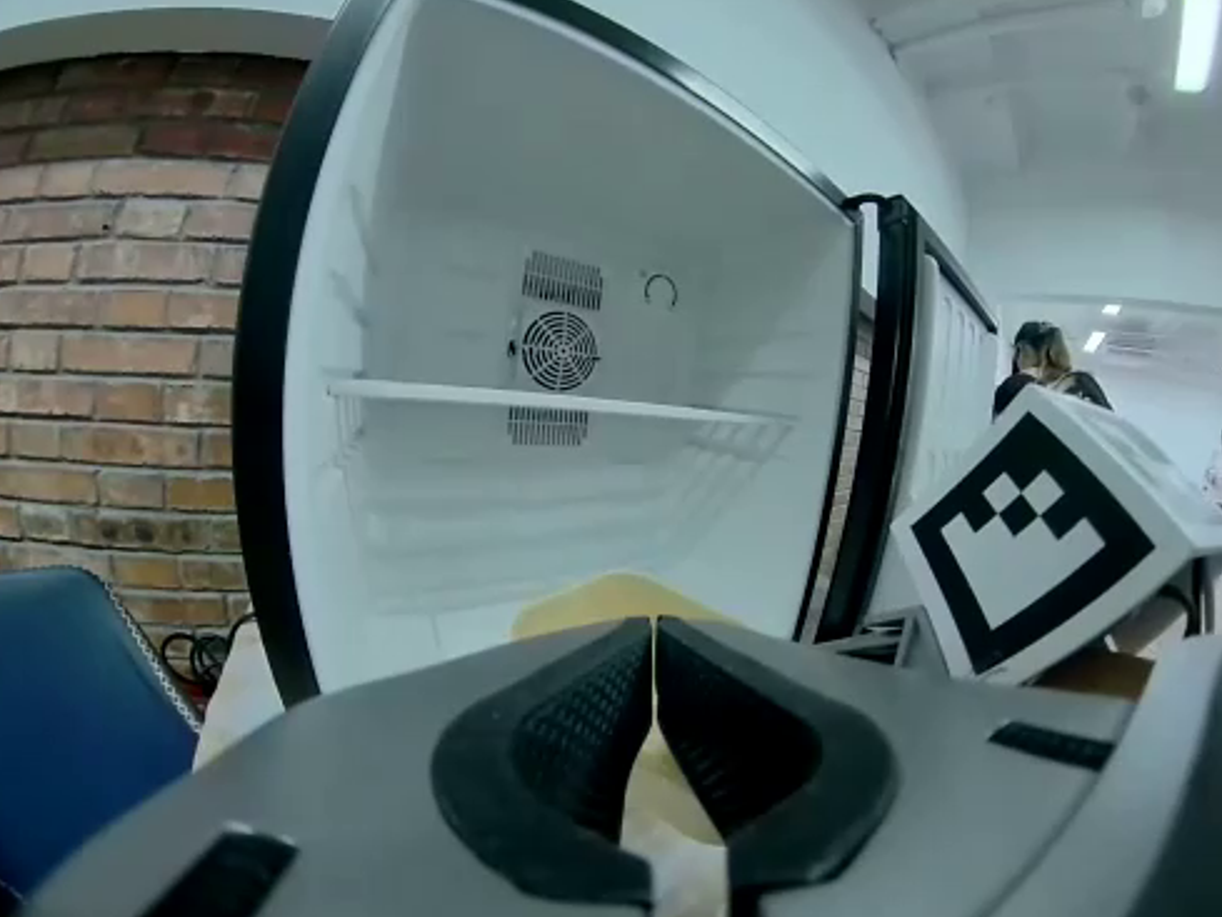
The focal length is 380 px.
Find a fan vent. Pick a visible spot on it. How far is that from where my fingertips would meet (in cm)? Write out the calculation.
Where the fingertips would meet: pixel (672, 600), depth: about 11.0 cm
Fan vent: pixel (558, 353), depth: about 37.9 cm
Ahead = object depth - fingertip depth = 37.9 - 11.0 = 26.9 cm
Right of the fingertips: about -9.9 cm
Down from the fingertips: about -12.9 cm
Total distance = sqrt(ahead^2 + right^2 + down^2) = sqrt(26.9^2 + (-9.9)^2 + (-12.9)^2) = 31.4 cm
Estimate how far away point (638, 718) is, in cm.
9.4
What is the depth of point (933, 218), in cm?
148.3
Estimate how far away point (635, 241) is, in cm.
40.6
